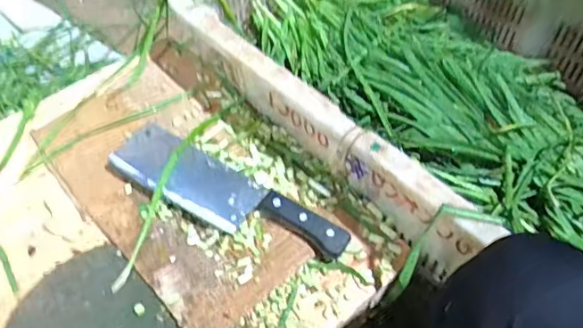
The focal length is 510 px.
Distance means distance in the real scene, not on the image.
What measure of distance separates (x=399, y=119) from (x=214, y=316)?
1.018ft

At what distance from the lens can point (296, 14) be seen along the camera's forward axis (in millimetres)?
670

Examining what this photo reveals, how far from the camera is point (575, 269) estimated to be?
32.6 cm

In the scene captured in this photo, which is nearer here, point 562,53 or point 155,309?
point 155,309

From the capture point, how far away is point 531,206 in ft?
1.820

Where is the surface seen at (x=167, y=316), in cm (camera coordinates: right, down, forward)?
(-11.5, 14.1, 46.9)

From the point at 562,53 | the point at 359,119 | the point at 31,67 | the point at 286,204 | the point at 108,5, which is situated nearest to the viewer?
the point at 286,204

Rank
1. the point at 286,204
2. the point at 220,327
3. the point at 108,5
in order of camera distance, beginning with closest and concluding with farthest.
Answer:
the point at 220,327 < the point at 286,204 < the point at 108,5

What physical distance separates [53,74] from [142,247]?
0.630m

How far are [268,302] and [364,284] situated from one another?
0.306 ft

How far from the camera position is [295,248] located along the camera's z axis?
1.652 feet

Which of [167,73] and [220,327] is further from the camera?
[167,73]

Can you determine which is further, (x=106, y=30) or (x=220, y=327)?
(x=106, y=30)

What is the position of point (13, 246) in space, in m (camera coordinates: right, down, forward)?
(-0.283, 0.084, 0.519)

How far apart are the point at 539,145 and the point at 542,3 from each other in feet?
0.762

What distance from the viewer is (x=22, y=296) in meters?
0.487

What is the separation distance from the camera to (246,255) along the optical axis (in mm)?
497

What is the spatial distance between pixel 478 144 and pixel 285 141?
0.223 metres

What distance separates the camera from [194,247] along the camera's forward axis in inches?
19.91

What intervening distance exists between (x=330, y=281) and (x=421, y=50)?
334 millimetres

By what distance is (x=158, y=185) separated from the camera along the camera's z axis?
0.531 m

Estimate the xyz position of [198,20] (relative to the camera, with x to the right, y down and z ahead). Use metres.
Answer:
(-0.104, -0.159, 0.565)

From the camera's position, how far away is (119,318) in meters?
0.471
